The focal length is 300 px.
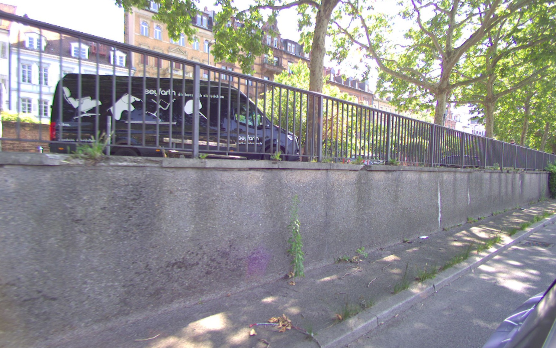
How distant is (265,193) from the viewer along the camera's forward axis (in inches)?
143

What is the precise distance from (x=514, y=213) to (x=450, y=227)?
15.8 ft

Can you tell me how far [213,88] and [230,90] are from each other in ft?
0.77

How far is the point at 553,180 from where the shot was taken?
16.5m

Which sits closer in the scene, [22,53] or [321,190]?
[22,53]

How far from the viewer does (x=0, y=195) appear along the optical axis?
2095 mm

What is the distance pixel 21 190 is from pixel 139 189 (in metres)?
0.81

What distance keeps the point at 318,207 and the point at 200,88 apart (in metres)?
2.20

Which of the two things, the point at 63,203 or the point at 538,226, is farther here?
the point at 538,226

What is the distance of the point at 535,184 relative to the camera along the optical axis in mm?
13818

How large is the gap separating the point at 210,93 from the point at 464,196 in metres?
7.44

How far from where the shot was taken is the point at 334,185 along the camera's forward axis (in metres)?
4.50

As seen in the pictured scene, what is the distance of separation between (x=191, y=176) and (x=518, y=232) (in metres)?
7.83

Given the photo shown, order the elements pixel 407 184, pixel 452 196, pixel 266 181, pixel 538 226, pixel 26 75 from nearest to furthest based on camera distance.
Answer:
pixel 26 75 < pixel 266 181 < pixel 407 184 < pixel 452 196 < pixel 538 226

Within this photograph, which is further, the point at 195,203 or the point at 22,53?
the point at 195,203

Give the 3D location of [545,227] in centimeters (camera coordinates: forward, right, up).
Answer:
(850, 746, -144)

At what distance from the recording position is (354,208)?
15.9 feet

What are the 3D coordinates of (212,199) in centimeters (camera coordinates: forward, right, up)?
(318, -70, -26)

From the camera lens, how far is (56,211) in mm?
2297

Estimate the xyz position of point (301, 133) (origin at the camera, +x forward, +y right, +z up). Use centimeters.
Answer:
(419, 33, 54)

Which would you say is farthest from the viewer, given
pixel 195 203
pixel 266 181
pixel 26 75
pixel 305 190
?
pixel 305 190

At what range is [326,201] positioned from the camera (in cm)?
438

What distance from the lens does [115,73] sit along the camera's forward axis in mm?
2688
